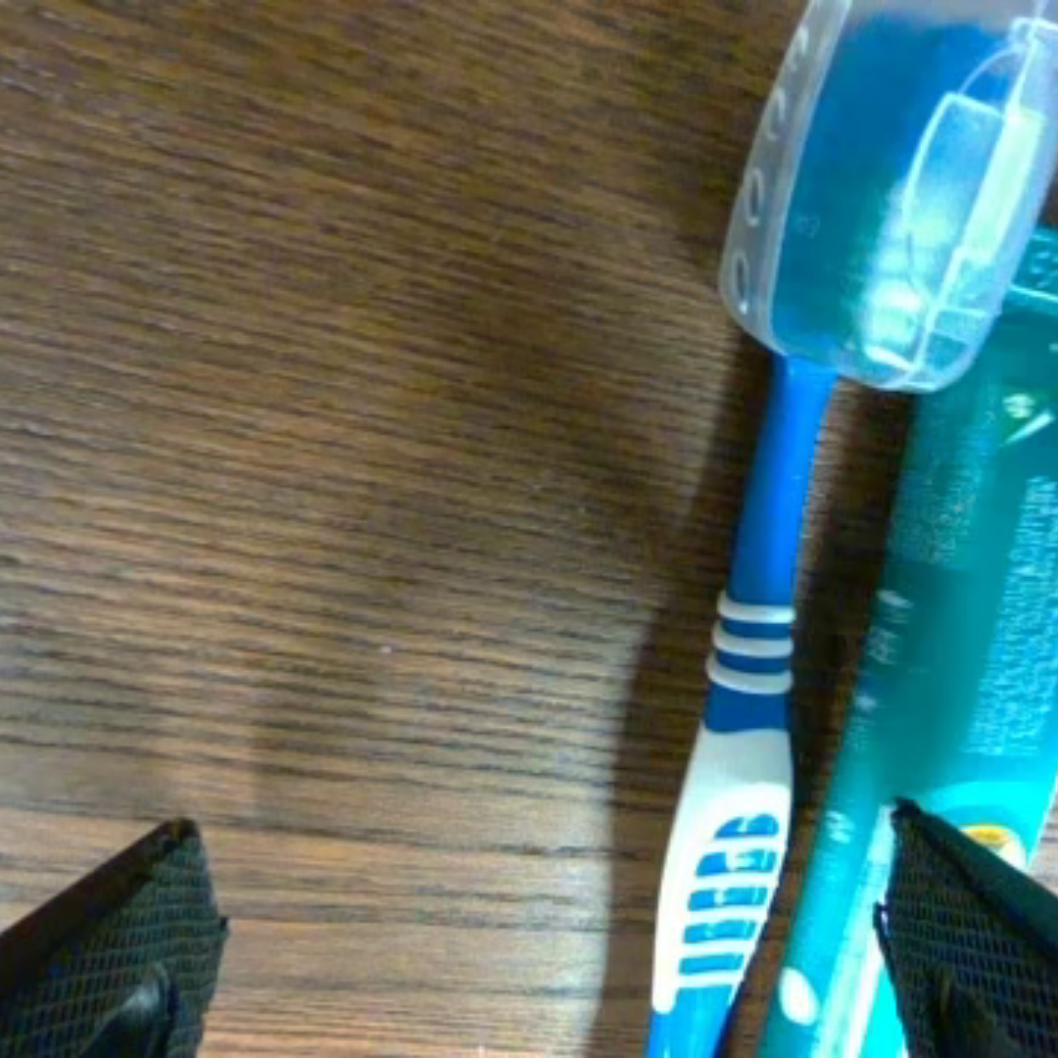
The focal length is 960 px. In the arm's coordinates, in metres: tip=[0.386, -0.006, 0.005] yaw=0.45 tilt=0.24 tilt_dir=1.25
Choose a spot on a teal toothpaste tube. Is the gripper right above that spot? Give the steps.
Teal toothpaste tube: at (1047, 442)
Going straight down, the gripper lands at: (524, 781)
Gap right in the image ≈ 0.053 m
Gap up in the image ≈ 0.041 m
Image right, in the arm's axes = (cos(yaw), sin(yaw)) = (cos(0.45), sin(0.45)) = (0.900, 0.435)
Image up, in the arm's axes = (-sin(yaw), cos(yaw)) = (-0.435, 0.900)
Move = gap right · image right + gap up · image up = 0.053 · (0.900, 0.435) + 0.041 · (-0.435, 0.900) = (0.030, 0.060) m
New position = tip + move = (0.386, -0.006) + (0.030, 0.060) = (0.416, 0.054) m
Length of the move = √(0.030² + 0.060²) = 0.067 m
Lined up (within 0.02 m)? 0.067 ≥ 0.02, so no
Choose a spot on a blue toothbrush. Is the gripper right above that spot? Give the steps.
Blue toothbrush: at (924, 98)
Going straight down, the gripper lands at: (524, 781)
Gap right in the image ≈ 0.028 m
Gap up in the image ≈ 0.071 m
Image right, in the arm's axes = (cos(yaw), sin(yaw)) = (cos(0.45), sin(0.45)) = (0.900, 0.435)
Image up, in the arm's axes = (-sin(yaw), cos(yaw)) = (-0.435, 0.900)
Move = gap right · image right + gap up · image up = 0.028 · (0.900, 0.435) + 0.071 · (-0.435, 0.900) = (-0.006, 0.076) m
New position = tip + move = (0.386, -0.006) + (-0.006, 0.076) = (0.380, 0.070) m
Length of the move = √((-0.006)² + 0.076²) = 0.076 m
Lined up (within 0.02 m)? 0.076 ≥ 0.02, so no
